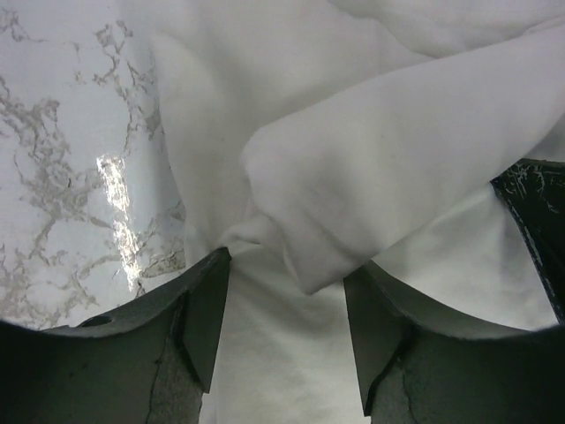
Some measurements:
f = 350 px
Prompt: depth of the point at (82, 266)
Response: 14.1 cm

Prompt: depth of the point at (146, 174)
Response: 13.9 cm

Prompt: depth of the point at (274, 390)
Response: 16.1 cm

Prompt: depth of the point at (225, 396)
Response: 15.7 cm

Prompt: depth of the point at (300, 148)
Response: 11.5 cm

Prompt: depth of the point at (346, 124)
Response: 11.4 cm

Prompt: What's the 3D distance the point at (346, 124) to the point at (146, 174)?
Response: 8.1 cm

